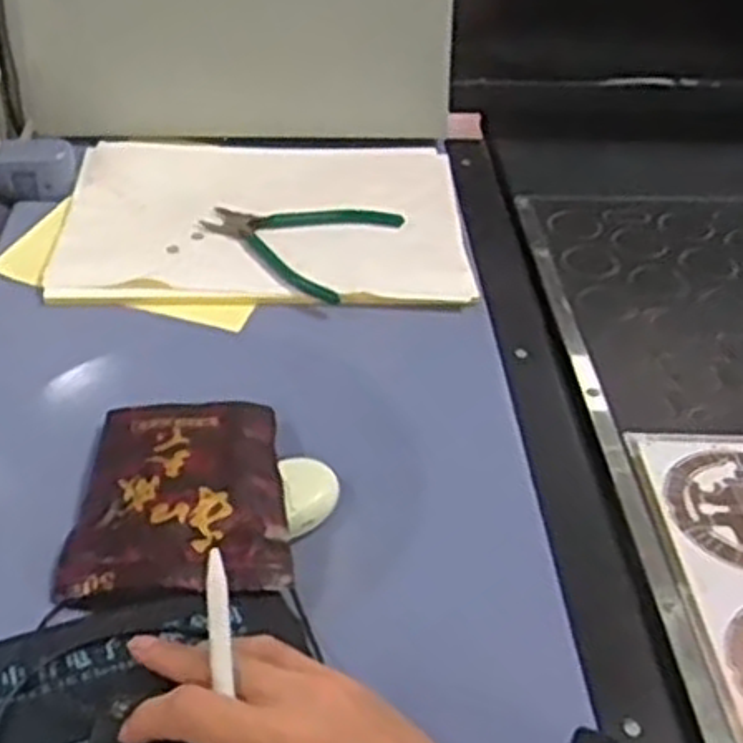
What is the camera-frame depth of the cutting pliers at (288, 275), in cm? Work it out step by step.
Edge pixels: (202, 223), (402, 227)
Actual span across the line of sight: about 15.3 cm
Span in pixels = sqrt((402 - 202)^2 + (227 - 223)^2) = 200 px
Focal length: about 1030 px
Depth = focal length * actual span / span in pixels = 1030 * 15.3 / 200 = 78.8 cm
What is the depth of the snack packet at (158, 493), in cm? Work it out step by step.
Edge pixels: (55, 565), (292, 565)
Actual span across the line of sight: about 13.6 cm
Span in pixels = 292 - 55 = 237 px
Depth = focal length * actual span / span in pixels = 1030 * 13.6 / 237 = 59.1 cm
